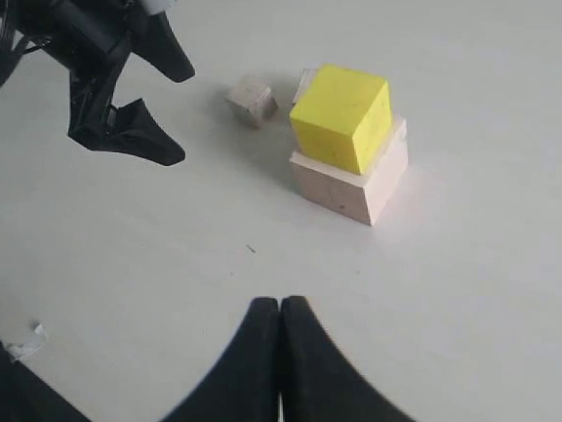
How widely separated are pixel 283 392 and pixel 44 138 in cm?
67.0

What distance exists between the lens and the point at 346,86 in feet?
1.299

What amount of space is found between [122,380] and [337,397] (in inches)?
17.92

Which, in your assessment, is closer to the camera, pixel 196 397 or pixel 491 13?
pixel 196 397

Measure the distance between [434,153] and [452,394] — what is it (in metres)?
0.234

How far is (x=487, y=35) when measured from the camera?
558mm

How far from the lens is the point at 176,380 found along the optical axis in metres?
0.463

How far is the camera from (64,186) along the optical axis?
618 mm

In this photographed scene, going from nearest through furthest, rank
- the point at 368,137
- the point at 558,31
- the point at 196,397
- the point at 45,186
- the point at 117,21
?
the point at 196,397
the point at 117,21
the point at 368,137
the point at 558,31
the point at 45,186

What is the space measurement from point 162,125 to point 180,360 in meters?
0.305

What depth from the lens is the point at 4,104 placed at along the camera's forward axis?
0.727m

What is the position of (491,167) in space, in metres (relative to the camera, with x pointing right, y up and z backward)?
(0.208, 0.043, -0.482)

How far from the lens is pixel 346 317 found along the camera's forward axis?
449mm

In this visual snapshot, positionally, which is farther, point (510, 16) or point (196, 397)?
point (510, 16)

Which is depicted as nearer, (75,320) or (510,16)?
(75,320)

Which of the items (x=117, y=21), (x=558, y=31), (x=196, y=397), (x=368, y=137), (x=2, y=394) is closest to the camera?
(x=196, y=397)

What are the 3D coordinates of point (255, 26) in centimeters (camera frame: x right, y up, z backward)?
(-3.6, 25.6, -66.6)

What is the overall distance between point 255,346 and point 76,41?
1.069ft

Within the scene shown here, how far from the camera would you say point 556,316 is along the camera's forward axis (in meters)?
0.407

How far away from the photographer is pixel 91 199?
597mm

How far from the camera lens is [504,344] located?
407 millimetres

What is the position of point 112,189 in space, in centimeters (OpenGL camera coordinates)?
(-20.9, 2.7, -59.5)

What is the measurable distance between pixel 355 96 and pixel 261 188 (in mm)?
184
